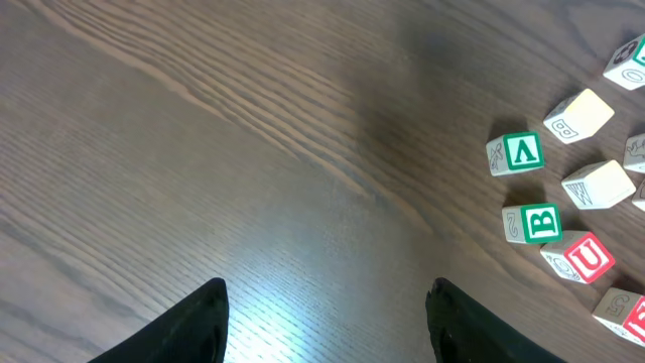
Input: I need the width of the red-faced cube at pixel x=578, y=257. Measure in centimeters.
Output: Best guess: 4.1 cm.
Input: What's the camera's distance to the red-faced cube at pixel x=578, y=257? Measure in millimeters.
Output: It's roughly 254 mm from the lens.
